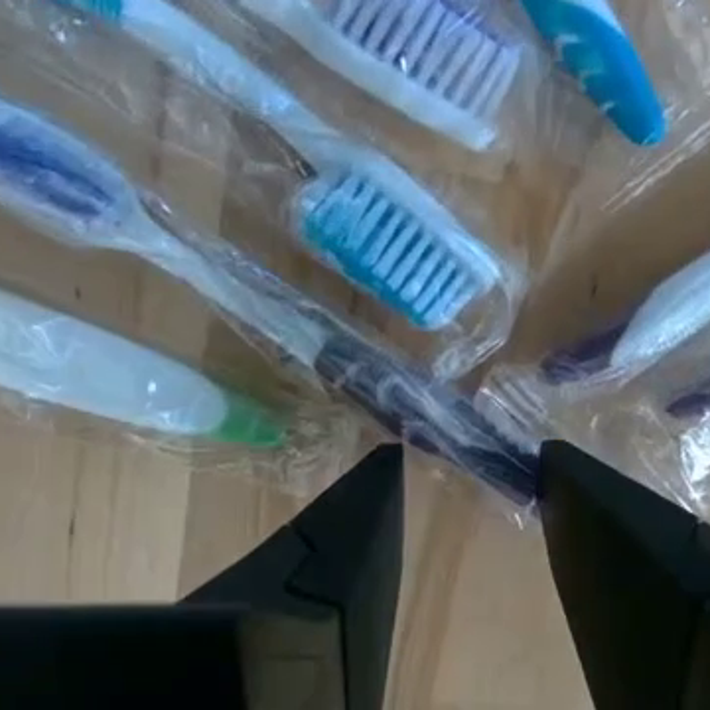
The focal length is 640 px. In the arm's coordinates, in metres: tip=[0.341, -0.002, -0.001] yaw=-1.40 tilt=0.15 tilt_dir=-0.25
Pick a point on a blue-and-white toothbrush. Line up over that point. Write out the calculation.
Blue-and-white toothbrush: pixel (73, 168)
Going straight down, the gripper lands at: (482, 461)
Offset right in the picture ≈ -0.059 m
Offset up in the picture ≈ 0.048 m
Picture right, in the arm's axes = (cos(yaw), sin(yaw)) = (cos(-1.40), sin(-1.40)) = (0.170, -0.985)
Picture up, in the arm's axes = (-sin(yaw), cos(yaw)) = (0.985, 0.170)
Move = offset right × picture right + offset up × picture up = -0.059 × (0.170, -0.985) + 0.048 × (0.985, 0.170) = (0.037, 0.066) m
New position = tip + move = (0.341, -0.002) + (0.037, 0.066) = (0.378, 0.064) m
Length of the move = √(0.037² + 0.066²) = 0.076 m
Lined up before moving (within 0.02 m)? 0.076 ≥ 0.02, so no
